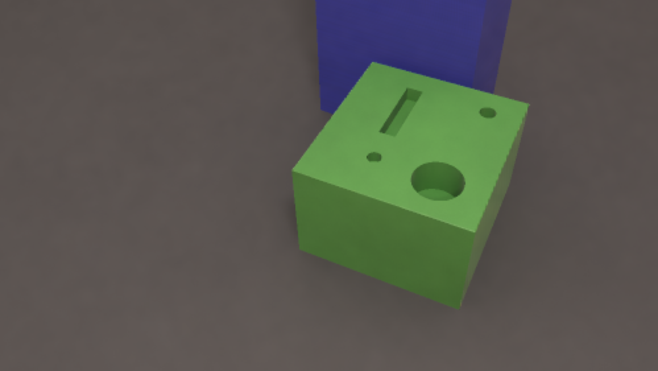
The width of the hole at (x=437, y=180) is 2.8cm.
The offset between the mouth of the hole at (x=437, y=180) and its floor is 2.1cm.
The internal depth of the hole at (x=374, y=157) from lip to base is 0.7cm.
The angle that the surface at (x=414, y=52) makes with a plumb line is 0°.
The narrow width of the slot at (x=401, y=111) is 1.0cm.
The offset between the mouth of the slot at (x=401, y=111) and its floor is 0.9cm.
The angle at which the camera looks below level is 47°.
